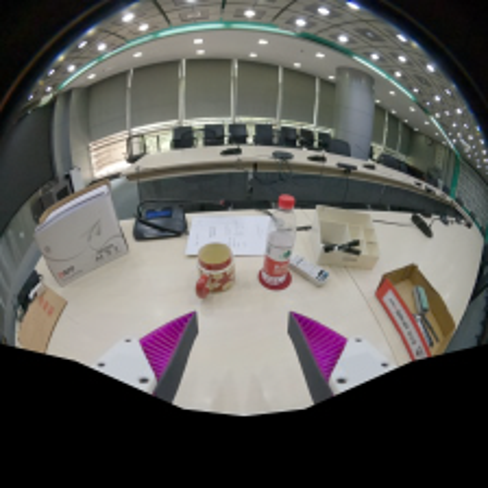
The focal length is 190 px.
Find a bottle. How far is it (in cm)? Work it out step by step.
Location: (275, 273)
Edge pixels: (267, 240), (293, 243)
Size in the image = sqrt((293 - 267)^2 + (243 - 240)^2) = 26 px
Real size: about 5.6 cm
Distance = focal length * real size / size in the image = 190 * 5.6 / 26 = 40.9 cm
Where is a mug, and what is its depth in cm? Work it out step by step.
Location: (216, 260)
Edge pixels: (215, 245), (215, 290)
Size in the image = 290 - 245 = 45 px
Real size: about 10.7 cm
Distance = focal length * real size / size in the image = 190 * 10.7 / 45 = 45.2 cm
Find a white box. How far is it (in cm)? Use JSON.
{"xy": [332, 225], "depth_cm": 56.4}
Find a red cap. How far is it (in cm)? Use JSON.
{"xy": [286, 201], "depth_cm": 35.2}
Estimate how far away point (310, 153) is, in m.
2.182
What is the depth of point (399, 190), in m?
2.434
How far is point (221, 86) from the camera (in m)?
3.571
